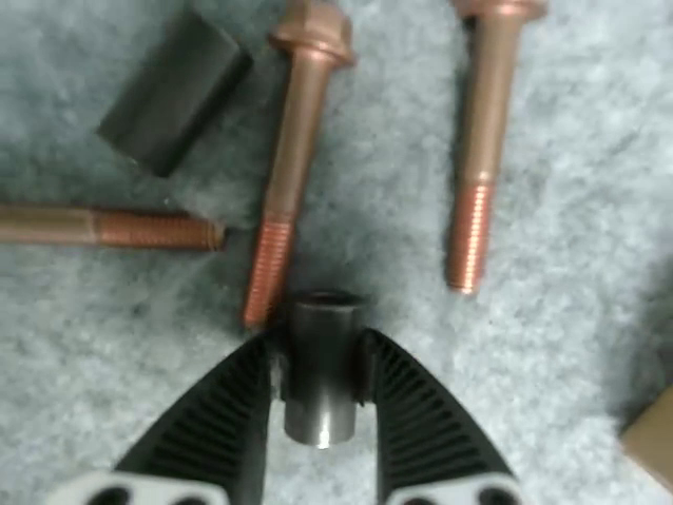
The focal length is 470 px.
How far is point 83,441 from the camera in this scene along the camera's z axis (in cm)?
12.5

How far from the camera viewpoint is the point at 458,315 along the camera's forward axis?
125mm

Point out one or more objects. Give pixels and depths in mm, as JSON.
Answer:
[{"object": "copper-coloured bolt", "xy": [295, 169], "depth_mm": 110}, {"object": "dark sleeve", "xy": [321, 316], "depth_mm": 105}]

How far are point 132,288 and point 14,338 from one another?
3.2 cm

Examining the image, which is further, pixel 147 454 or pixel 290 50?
pixel 290 50

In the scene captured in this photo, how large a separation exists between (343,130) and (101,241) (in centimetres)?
6.2

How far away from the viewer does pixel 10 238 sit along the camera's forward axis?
10.9 centimetres

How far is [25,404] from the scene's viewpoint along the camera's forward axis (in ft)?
0.405

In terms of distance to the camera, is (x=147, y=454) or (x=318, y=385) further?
(x=318, y=385)

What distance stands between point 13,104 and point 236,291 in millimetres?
68

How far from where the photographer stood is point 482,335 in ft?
0.412

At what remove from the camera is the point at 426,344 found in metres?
0.125

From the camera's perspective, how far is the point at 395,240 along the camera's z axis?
0.399 feet

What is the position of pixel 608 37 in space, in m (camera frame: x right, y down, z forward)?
(0.067, -0.053, 0.115)

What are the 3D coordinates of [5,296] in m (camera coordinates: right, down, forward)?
(-0.082, 0.011, 0.120)

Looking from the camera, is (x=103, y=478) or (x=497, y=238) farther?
(x=497, y=238)

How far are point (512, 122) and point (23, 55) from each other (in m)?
0.117

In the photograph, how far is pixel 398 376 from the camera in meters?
0.105
